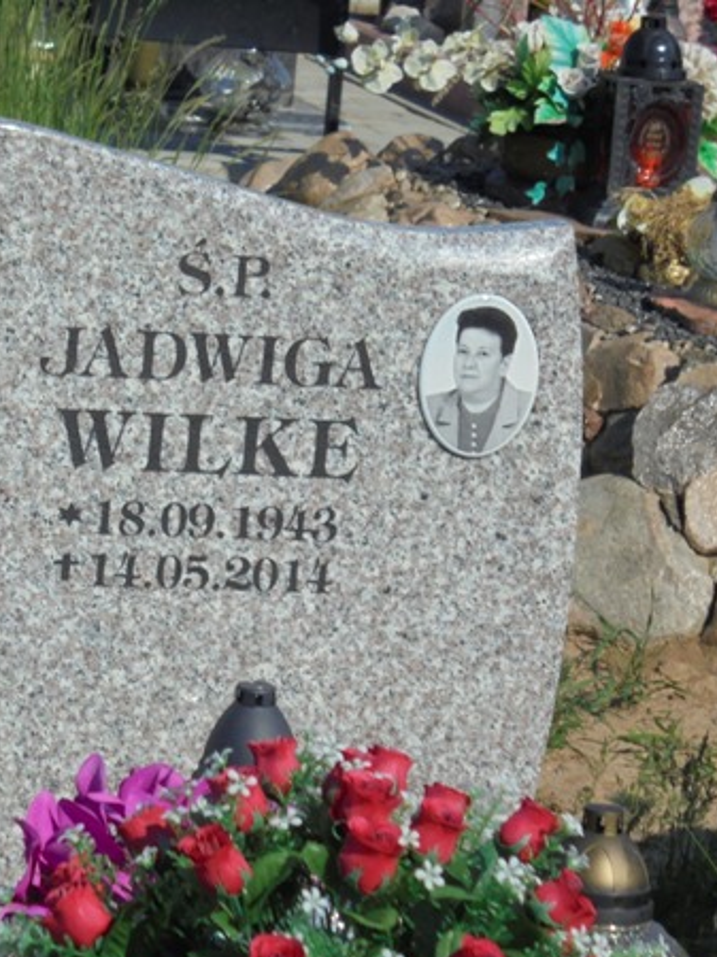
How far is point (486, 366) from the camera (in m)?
2.685
